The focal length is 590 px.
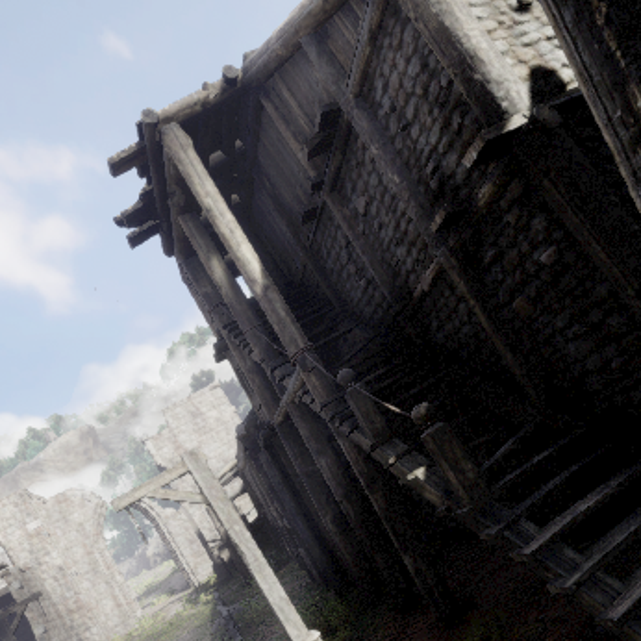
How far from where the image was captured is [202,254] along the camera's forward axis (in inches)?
536

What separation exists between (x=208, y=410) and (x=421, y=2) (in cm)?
3625

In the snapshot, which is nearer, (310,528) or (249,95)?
(249,95)

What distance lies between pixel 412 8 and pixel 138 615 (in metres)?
37.2

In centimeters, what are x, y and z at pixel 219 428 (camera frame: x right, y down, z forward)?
(-663, 748, 4057)

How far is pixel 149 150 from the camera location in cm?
1252

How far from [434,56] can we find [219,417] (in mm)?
35713

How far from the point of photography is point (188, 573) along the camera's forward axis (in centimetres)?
3658

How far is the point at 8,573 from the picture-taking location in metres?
30.8

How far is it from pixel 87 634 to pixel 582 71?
39705 mm

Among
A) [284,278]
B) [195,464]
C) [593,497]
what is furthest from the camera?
[284,278]

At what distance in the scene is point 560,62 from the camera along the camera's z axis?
7.05 meters

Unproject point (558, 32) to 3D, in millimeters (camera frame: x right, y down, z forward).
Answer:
(1156, -1371, 2891)

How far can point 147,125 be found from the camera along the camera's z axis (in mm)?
11858

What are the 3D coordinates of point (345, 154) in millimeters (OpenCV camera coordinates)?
(493, -2813, 10660)

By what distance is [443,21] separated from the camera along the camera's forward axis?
6939 mm

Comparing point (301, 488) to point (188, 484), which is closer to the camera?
point (301, 488)

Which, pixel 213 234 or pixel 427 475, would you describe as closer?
pixel 427 475

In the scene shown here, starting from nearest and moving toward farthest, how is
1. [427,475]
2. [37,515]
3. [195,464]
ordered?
[427,475], [195,464], [37,515]

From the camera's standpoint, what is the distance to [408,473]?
25.8ft

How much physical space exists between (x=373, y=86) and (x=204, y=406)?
34.4 m

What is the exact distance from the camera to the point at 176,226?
1441 centimetres

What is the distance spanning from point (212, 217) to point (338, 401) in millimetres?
4109
